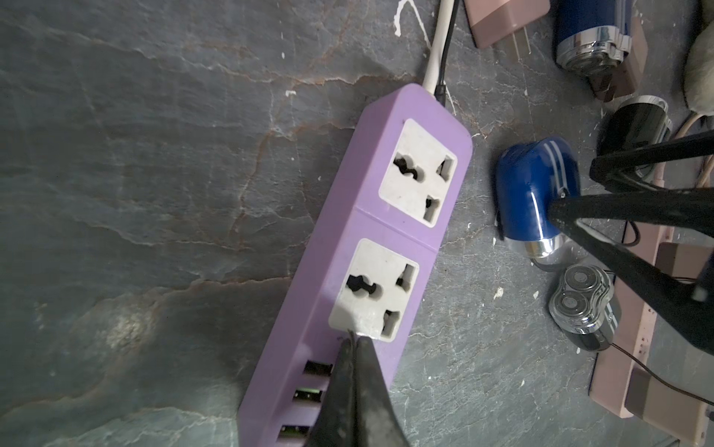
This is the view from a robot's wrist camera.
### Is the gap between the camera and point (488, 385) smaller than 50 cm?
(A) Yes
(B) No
A

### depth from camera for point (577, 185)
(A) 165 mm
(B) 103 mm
A

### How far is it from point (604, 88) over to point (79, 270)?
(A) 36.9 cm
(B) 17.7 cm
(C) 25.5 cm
A

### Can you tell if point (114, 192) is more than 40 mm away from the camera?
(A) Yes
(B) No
A

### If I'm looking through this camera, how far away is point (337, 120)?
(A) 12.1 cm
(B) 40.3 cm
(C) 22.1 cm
A

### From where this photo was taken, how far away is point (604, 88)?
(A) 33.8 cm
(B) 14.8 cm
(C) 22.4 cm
C

